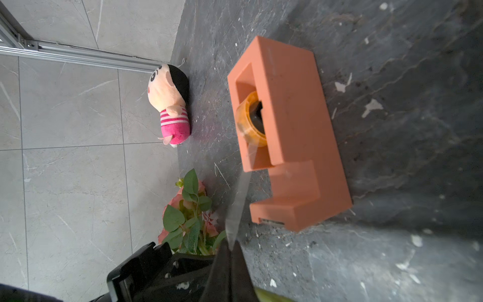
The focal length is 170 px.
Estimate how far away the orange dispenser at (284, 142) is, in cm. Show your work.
Real size ≈ 11.0 cm
Opposite edges: (257, 36), (306, 227)
Size in the image = √((306 − 257)² + (227 − 36)²) = 197 px
Depth = focal length × real size / size in the image = 170 × 11.0 / 197 = 9.5 cm
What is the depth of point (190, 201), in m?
0.31
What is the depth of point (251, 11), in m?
0.20
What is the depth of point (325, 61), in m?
0.13
